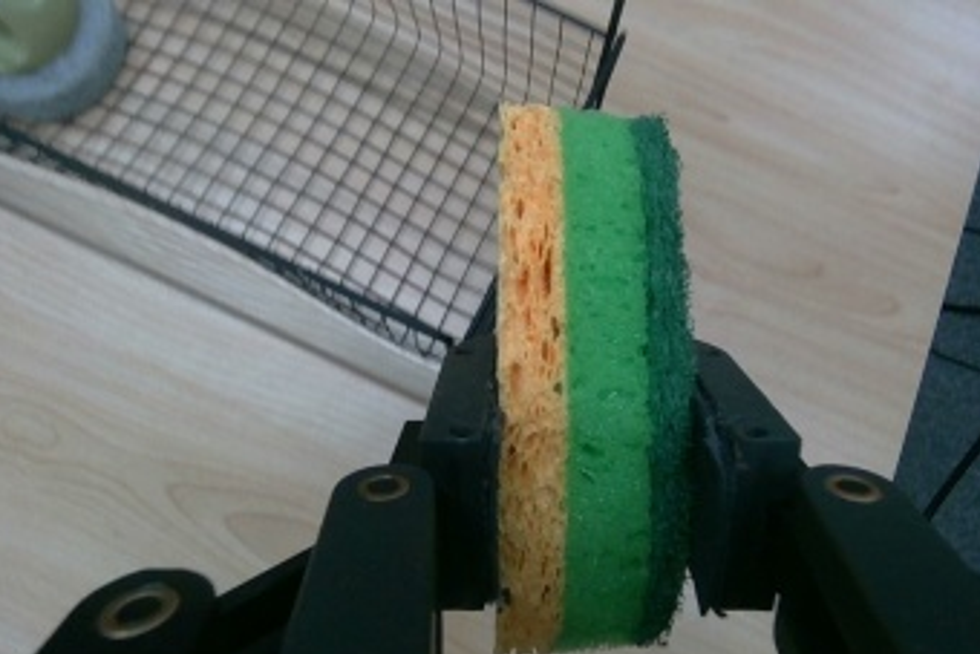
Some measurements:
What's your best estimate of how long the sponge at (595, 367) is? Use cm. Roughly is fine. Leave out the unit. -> 7
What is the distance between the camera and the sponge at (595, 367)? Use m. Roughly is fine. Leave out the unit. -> 0.08
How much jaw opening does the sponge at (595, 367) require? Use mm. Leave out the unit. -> 26
